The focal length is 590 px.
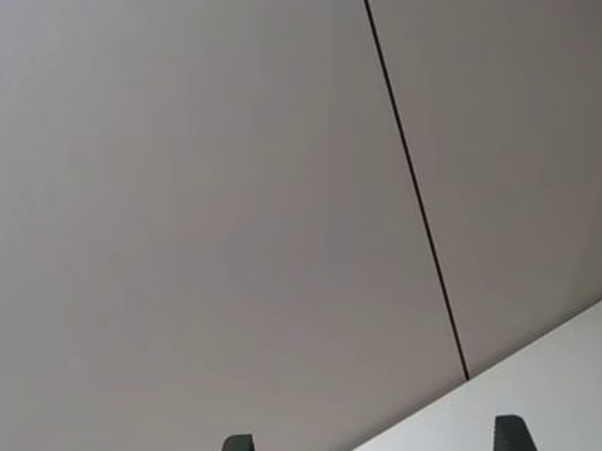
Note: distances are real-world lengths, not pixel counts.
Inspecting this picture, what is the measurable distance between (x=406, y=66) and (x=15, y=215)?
1.090 feet

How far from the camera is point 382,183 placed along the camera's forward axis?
523 millimetres

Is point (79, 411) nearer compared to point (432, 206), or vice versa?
point (79, 411)

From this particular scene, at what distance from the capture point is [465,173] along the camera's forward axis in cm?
55.5

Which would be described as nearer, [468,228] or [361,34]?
[361,34]

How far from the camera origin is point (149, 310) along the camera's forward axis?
0.460 meters

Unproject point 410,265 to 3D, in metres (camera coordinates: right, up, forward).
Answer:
(0.103, -0.038, 0.544)

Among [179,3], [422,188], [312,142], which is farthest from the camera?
[422,188]

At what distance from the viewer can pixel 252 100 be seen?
0.472 m

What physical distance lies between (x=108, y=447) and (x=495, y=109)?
0.451 metres

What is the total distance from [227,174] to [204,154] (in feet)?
0.077

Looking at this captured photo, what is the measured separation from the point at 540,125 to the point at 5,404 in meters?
0.529

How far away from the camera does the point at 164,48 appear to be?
444mm

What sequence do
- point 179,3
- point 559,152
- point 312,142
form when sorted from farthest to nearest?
point 559,152, point 312,142, point 179,3

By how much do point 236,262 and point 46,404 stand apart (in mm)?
171

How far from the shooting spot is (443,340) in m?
0.568

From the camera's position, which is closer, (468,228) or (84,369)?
(84,369)

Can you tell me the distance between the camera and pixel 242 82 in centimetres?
46.8

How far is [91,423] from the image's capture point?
45.3cm

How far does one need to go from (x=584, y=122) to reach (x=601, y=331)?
22.1cm

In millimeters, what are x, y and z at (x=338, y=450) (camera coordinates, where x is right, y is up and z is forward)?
(36, -210, 539)

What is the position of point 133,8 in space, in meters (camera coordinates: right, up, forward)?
(-0.118, 0.154, 0.434)

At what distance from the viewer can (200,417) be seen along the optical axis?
48.4 centimetres
